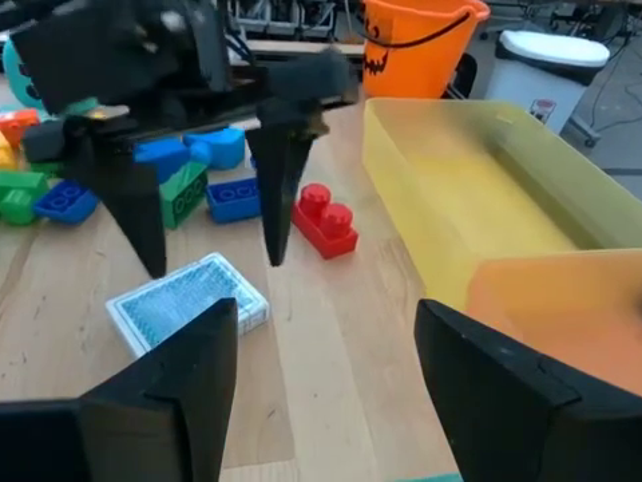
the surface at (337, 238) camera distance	35.9 cm
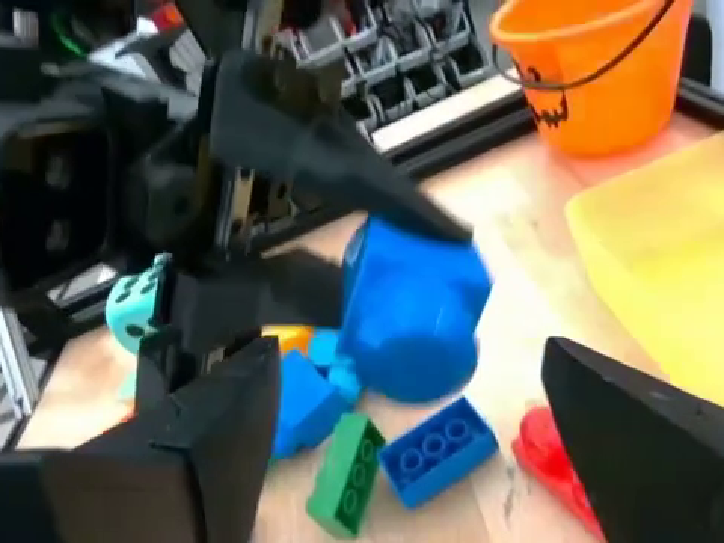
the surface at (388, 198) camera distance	14.9 cm
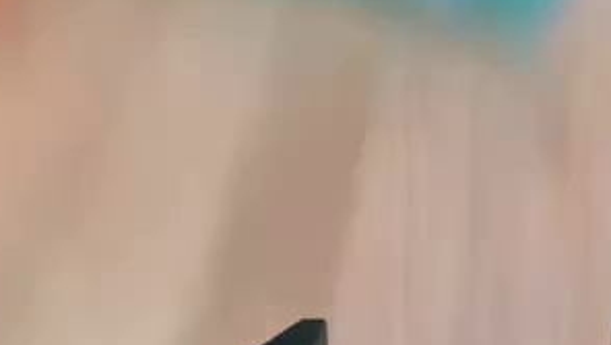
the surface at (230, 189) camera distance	25.5 cm
